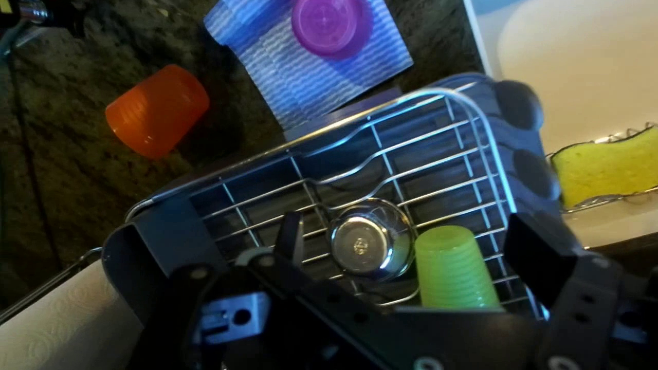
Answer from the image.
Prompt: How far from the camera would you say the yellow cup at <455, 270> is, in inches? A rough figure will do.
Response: 14 inches

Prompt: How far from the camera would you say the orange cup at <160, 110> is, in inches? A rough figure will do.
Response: 15 inches

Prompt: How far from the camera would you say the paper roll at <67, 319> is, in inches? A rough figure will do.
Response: 17 inches

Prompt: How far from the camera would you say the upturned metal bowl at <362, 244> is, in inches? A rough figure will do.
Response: 13 inches

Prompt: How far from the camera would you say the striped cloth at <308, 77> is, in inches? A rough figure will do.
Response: 16 inches

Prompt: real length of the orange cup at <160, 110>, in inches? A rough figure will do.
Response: 4 inches

